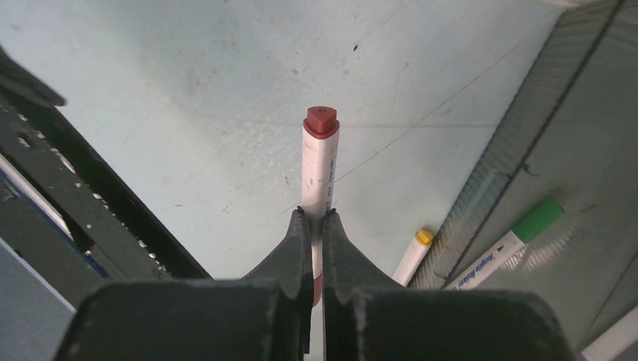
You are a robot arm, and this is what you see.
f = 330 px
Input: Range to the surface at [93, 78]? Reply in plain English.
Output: 9.2 inches, roughly.
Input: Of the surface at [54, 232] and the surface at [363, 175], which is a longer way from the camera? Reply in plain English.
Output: The surface at [54, 232], it's more distant.
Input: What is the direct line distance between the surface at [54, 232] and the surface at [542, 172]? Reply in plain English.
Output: 15.4 inches or so.
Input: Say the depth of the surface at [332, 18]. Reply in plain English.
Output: The depth is 7.7 inches.
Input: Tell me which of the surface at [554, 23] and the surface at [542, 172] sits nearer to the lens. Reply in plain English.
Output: It looks like the surface at [554, 23] is nearer.
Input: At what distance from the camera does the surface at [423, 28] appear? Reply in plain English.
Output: Close to 7.4 inches.
